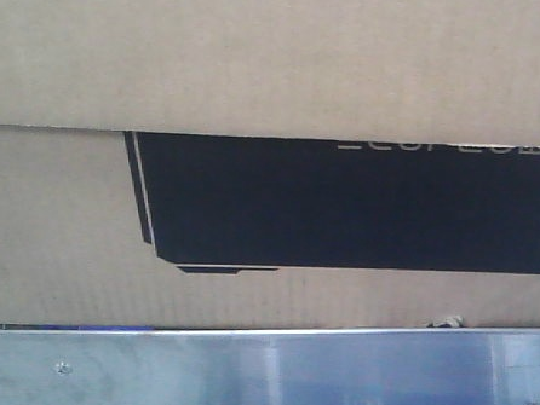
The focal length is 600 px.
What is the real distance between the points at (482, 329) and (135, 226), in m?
0.170
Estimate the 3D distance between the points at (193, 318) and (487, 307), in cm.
14.3
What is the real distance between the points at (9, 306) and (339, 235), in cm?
16.4
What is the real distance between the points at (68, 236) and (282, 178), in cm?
10.1
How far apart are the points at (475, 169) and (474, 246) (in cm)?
4.0
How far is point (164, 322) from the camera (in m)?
0.293
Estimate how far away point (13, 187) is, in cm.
25.0
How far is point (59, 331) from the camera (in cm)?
29.4
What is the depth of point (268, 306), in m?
0.287
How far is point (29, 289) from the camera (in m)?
0.280
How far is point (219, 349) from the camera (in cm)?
29.7
